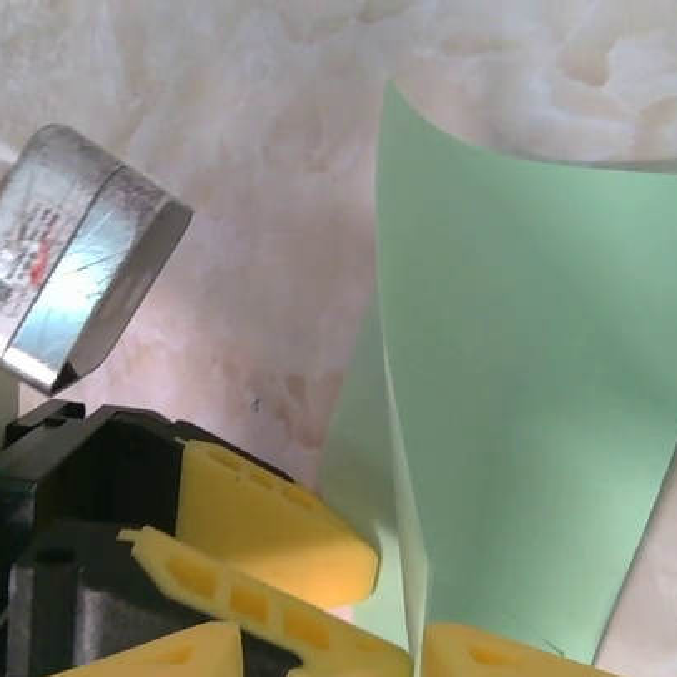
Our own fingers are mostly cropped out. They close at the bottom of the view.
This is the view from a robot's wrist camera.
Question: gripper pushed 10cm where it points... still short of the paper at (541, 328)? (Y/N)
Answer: N

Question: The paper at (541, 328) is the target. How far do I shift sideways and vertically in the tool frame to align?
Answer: right 4.8cm, up 2.4cm

